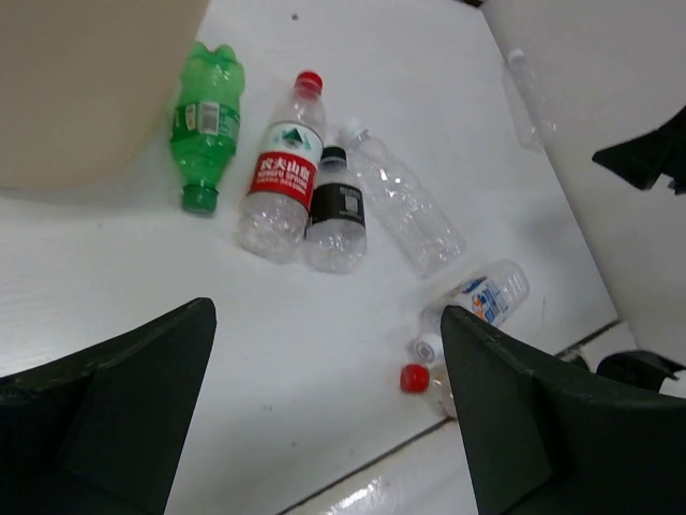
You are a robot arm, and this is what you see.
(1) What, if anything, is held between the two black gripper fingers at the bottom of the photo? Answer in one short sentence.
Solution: Nothing is held between the gripper fingers, which are open.
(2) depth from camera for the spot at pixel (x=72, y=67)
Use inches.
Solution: Roughly 8.3 in
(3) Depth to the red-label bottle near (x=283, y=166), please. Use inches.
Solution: Roughly 15.5 in
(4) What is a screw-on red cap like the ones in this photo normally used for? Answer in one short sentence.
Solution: It is used to seal a container so the liquid inside does not spill.
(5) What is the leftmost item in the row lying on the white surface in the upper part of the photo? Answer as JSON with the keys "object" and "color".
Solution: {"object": "plastic bottle", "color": "green"}
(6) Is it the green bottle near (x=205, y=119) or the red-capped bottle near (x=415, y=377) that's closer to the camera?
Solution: The green bottle
